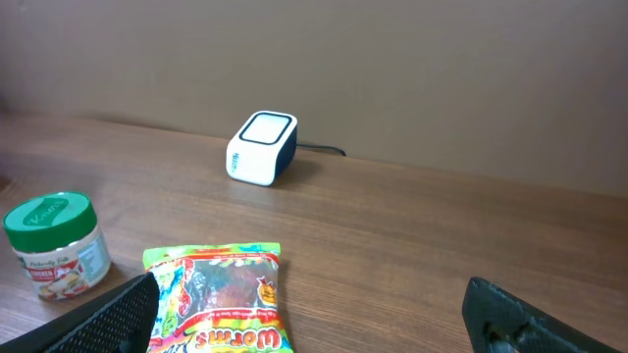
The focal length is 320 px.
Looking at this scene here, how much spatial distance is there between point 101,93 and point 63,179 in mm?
314

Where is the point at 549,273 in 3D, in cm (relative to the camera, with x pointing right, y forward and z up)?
(27.4, 36.3, -11.3)

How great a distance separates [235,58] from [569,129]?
23.15 inches

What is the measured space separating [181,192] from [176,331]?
0.272 meters

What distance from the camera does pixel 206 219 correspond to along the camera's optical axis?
1.404 feet

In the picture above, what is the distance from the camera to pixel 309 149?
0.654 m

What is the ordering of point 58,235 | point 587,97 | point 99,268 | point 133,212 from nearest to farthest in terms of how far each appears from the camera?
point 58,235
point 99,268
point 133,212
point 587,97

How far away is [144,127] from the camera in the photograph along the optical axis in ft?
2.387

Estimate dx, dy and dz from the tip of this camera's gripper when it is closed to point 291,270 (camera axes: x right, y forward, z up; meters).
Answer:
(-0.021, 0.255, -0.069)

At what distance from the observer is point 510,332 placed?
0.073m

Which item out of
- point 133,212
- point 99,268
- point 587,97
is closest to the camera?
point 99,268

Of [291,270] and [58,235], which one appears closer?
[58,235]

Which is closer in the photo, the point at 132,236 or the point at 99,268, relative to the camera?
the point at 99,268

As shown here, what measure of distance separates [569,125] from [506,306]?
0.576 metres

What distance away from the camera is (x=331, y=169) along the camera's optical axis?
0.579 metres

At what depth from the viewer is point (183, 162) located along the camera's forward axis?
0.580 metres

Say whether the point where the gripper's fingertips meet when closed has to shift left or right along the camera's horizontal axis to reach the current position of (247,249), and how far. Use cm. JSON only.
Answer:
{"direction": "left", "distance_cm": 6.5}

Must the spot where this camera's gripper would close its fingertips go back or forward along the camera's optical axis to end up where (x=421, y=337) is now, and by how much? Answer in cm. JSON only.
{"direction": "forward", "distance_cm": 18.8}

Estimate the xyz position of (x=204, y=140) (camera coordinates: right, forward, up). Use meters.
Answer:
(-0.226, 0.675, 0.073)

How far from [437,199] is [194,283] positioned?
374 millimetres

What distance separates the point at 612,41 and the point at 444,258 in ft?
1.298

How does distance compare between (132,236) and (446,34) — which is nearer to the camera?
(132,236)

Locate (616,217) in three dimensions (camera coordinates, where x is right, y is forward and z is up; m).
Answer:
(0.459, 0.474, -0.063)

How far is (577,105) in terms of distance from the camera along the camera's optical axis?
48.9 cm

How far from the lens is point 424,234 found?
41.6 cm

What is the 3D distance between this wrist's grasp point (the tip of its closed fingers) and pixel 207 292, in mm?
211

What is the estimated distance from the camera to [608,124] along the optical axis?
490 mm
